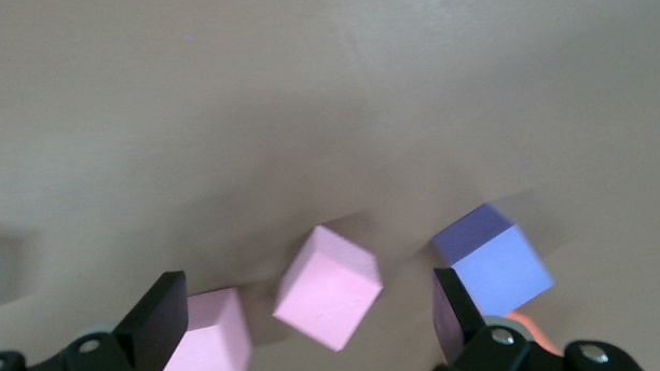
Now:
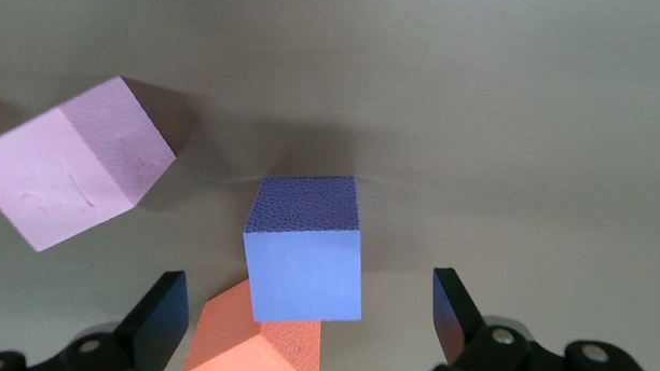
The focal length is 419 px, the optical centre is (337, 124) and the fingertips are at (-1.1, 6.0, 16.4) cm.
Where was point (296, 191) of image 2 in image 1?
[458, 231]
